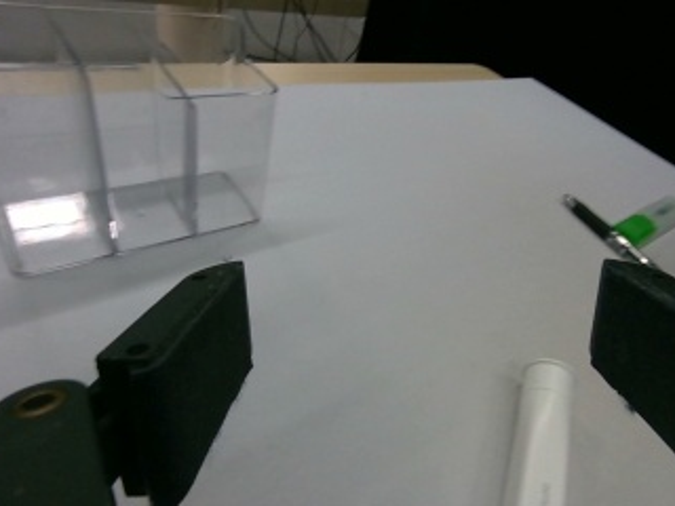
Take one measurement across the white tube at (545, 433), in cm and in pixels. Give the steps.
True span ≈ 2.3 cm
Opposite edges: (516, 431), (569, 436)
Span in pixels = sqrt((569 - 516)^2 + (436 - 431)^2) = 53 px
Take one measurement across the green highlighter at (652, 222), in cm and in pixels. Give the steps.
True span ≈ 2.9 cm
Opposite edges: (643, 207), (661, 235)
Span in pixels = sqrt((661 - 643)^2 + (235 - 207)^2) = 33 px
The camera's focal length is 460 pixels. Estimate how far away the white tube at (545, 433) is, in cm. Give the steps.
Depth = focal length * true span / span in pixels = 460 * 2.3 / 53 = 20.0 cm
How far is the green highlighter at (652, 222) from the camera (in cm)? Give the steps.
Depth = focal length * true span / span in pixels = 460 * 2.9 / 33 = 40.4 cm
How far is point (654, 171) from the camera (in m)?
0.524
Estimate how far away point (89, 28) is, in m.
0.210
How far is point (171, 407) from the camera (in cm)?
6.4
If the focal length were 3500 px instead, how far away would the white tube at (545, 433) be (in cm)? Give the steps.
Depth = focal length * true span / span in pixels = 3500 * 2.3 / 53 = 151.9 cm
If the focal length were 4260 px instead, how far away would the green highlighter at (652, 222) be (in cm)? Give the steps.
Depth = focal length * true span / span in pixels = 4260 * 2.9 / 33 = 374.4 cm
